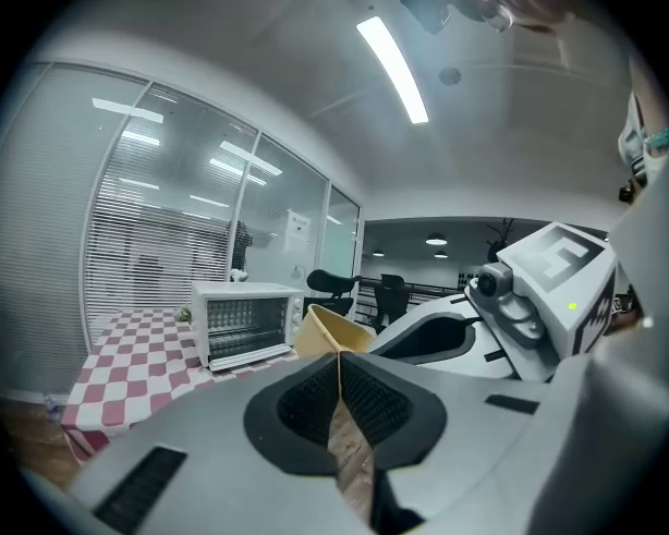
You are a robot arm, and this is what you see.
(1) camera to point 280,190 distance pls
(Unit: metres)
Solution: 1.512 metres
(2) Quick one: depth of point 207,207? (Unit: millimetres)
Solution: 1025 millimetres
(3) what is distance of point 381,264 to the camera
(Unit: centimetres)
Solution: 530.5 centimetres
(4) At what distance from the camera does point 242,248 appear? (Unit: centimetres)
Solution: 128.0 centimetres
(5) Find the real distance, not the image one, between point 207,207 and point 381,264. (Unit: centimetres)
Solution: 498.0 centimetres
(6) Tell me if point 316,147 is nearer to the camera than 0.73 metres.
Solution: No
